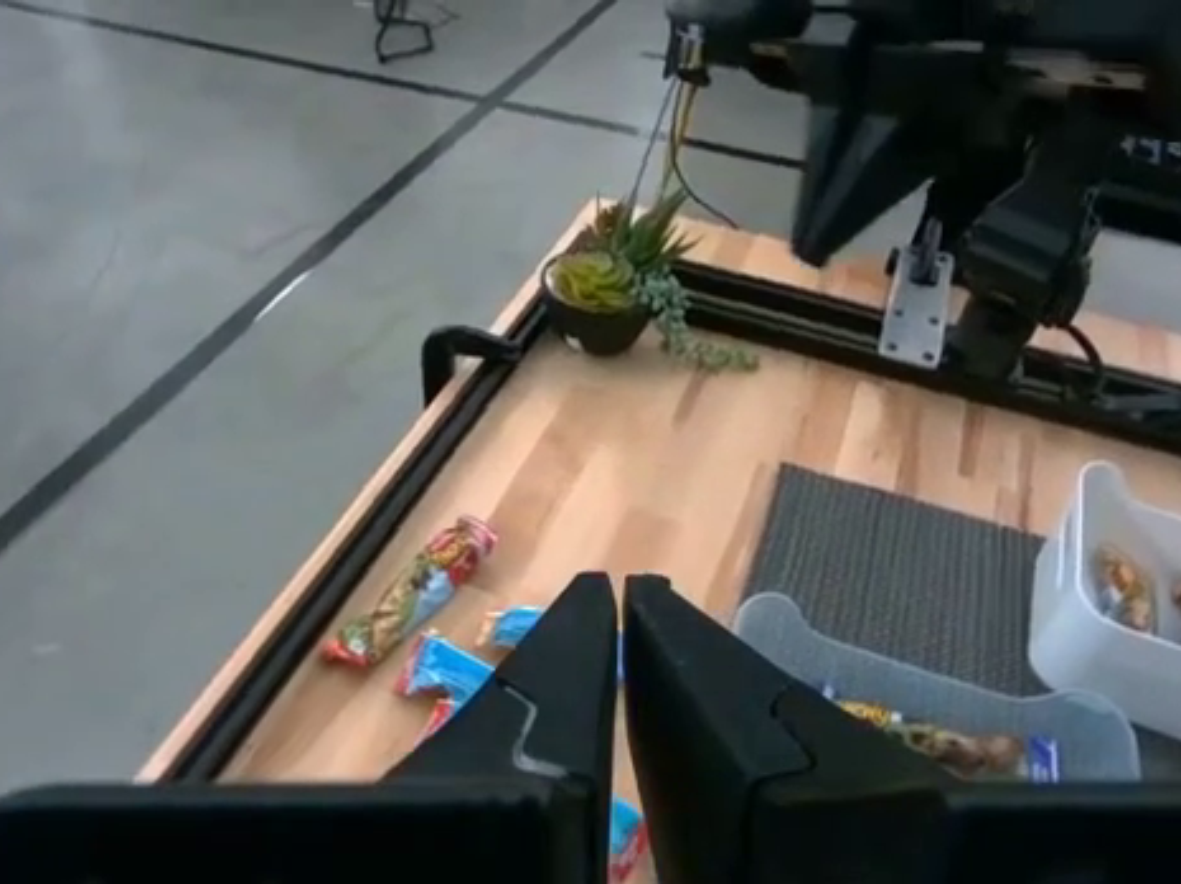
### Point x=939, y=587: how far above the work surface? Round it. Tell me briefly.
It's 0 inches up.

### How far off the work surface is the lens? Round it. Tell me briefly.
It's 18 inches up.

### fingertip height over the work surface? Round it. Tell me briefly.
I'd estimate 14 inches.

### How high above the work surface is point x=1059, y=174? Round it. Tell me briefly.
Its height is 8 inches.

